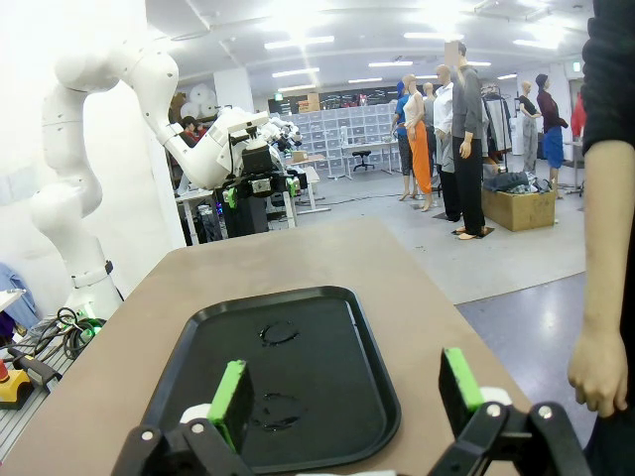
> Compute the norm of the vector from the spot at pixel (489, 172) to the spot at pixel (567, 181). (Unit: cm) Roughly is fine.
218 cm
> Estimate, in the real 3D scene, the distance from the spot at pixel (189, 199) to the spot at pixel (365, 75). (Unit: cm) Roughly is fine.
412 cm
> Estimate the depth separation of the spot at pixel (527, 130) relative to the spot at pixel (489, 172). (Unit: cm) Roughly is fine.
98 cm
> Check: the spot at pixel (567, 181) nearer than 280 cm to camera? Return a boolean.
false
> Who is nearer to the camera, the spot at pixel (132, 421) or the spot at pixel (365, 75)?
the spot at pixel (132, 421)
> When you look at this picture and think about how far things are from the camera, which would you say is nearer, the spot at pixel (241, 404) or the spot at pixel (189, 199)?
the spot at pixel (241, 404)
